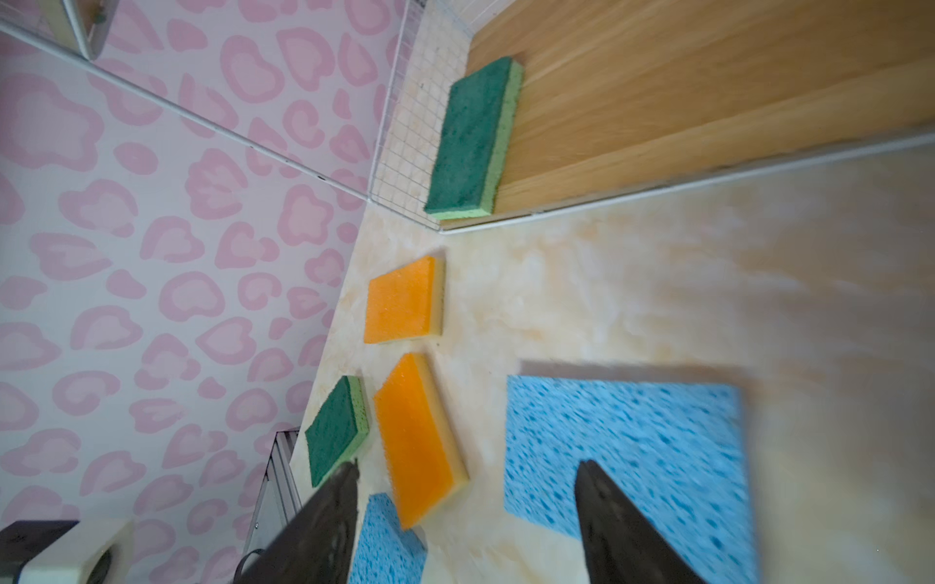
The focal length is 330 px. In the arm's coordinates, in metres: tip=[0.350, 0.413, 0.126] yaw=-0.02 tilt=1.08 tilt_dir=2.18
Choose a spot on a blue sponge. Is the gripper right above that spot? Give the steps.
Blue sponge: at (660, 432)
Spot straight below the gripper: (617, 452)
Error right in the image ≈ 0.021 m
Error up in the image ≈ 0.009 m
Image right, in the arm's axes = (cos(yaw), sin(yaw)) = (cos(-0.02), sin(-0.02)) = (1.000, -0.020)
Image up, in the arm's axes = (-sin(yaw), cos(yaw)) = (0.020, 1.000)
Move = error right × image right + error up × image up = 0.021 × (1.000, -0.020) + 0.009 × (0.020, 1.000) = (0.021, 0.009) m
Goal = tip + move = (0.350, 0.413) + (0.021, 0.009) = (0.371, 0.422) m
Distance to move = √(0.021² + 0.009²) = 0.023 m
Lined up (within 0.02 m)? 0.023 ≥ 0.02, so no
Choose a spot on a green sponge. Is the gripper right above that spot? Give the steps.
Green sponge: at (485, 94)
Spot straight below the gripper: (617, 452)
Error right in the image ≈ -0.054 m
Error up in the image ≈ 0.240 m
Image right, in the arm's axes = (cos(yaw), sin(yaw)) = (cos(-0.02), sin(-0.02)) = (1.000, -0.020)
Image up, in the arm's axes = (-sin(yaw), cos(yaw)) = (0.020, 1.000)
Move = error right × image right + error up × image up = -0.054 × (1.000, -0.020) + 0.240 × (0.020, 1.000) = (-0.049, 0.241) m
Goal = tip + move = (0.350, 0.413) + (-0.049, 0.241) = (0.301, 0.654) m
Distance to move = √((-0.049)² + 0.241²) = 0.246 m
Lined up (within 0.02 m)? 0.246 ≥ 0.02, so no
